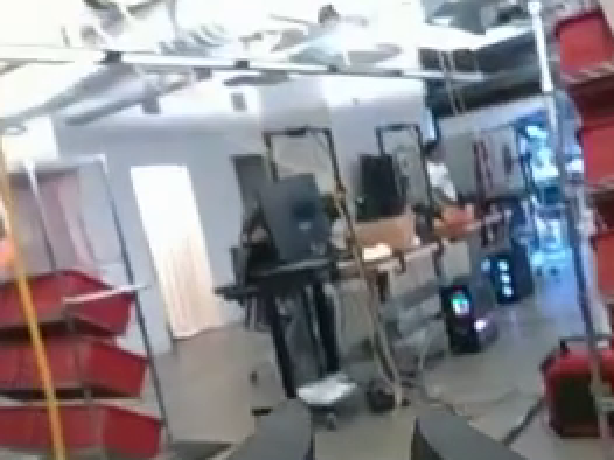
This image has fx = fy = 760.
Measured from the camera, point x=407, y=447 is 3477 millimetres away.
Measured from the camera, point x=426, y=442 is 93 millimetres away.
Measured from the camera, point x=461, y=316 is 4902 millimetres away.
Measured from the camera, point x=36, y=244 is 3486 millimetres away.
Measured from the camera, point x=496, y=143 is 5415 millimetres away.
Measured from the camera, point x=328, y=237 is 4199 millimetres away.
